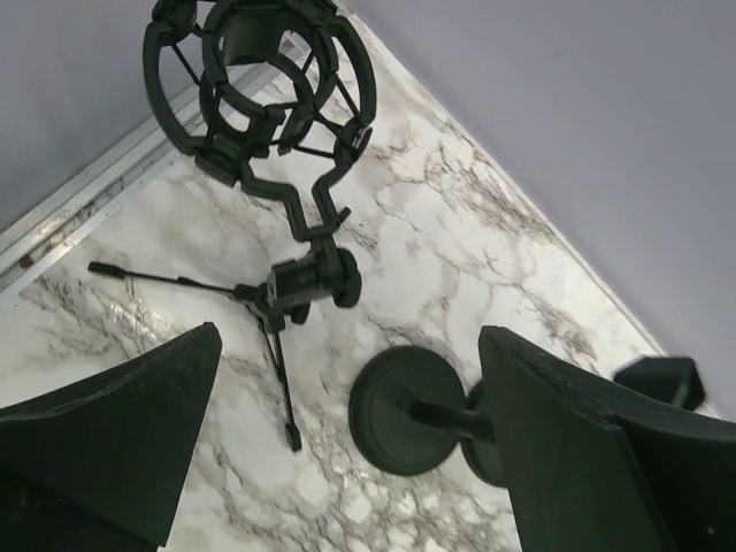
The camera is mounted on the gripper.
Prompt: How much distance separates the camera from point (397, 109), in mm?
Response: approx. 438 millimeters

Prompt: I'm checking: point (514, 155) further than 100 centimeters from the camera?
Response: nope

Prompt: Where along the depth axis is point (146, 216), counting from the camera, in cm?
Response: approx. 33.4 centimeters

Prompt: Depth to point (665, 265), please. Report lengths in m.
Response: approx. 0.456 meters

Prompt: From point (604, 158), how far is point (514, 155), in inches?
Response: approx. 3.5 inches

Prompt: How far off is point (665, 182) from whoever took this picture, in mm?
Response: approx. 389 millimeters

